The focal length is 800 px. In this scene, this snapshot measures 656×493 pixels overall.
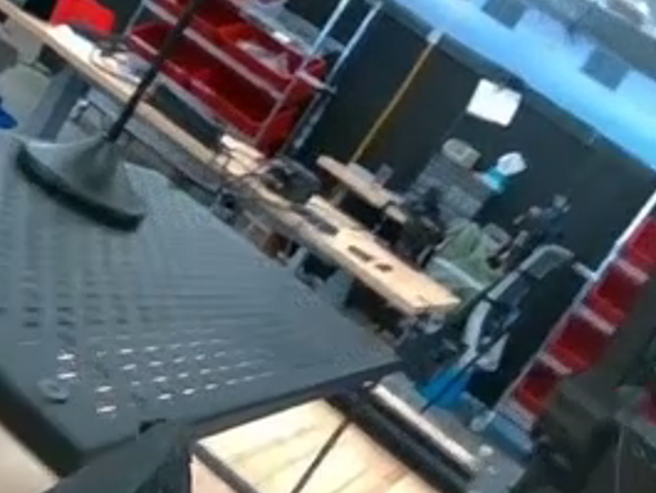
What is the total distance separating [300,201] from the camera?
234.3 cm

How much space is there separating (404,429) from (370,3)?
4.322m

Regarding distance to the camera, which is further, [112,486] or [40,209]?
[40,209]

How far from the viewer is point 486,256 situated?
12.033 ft

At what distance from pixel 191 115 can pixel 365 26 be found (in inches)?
104.78

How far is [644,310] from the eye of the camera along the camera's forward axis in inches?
27.78

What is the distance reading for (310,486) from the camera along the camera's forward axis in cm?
59.2

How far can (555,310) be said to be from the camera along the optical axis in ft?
14.412

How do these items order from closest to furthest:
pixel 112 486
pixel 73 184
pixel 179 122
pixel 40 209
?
pixel 112 486 → pixel 40 209 → pixel 73 184 → pixel 179 122

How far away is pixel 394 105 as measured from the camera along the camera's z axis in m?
4.740

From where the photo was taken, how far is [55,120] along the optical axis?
2874 mm

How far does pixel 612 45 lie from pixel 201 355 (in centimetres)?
459.1

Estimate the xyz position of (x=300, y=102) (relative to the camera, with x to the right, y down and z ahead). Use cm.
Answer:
(-16.0, -84.2, 487.6)

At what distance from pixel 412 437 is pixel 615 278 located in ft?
12.426

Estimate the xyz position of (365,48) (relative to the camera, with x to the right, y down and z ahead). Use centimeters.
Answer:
(21.9, -114.7, 481.7)

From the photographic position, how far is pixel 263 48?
4.862 metres

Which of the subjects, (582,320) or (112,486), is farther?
(582,320)

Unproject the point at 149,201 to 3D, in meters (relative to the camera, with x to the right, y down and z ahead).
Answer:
(-0.106, -0.026, 0.483)

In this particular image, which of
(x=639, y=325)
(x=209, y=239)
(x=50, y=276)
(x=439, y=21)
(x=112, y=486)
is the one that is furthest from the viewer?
(x=439, y=21)

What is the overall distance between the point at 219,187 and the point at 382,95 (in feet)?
8.856

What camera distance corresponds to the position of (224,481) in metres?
0.523

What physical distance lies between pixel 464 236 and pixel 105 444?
139.59 inches
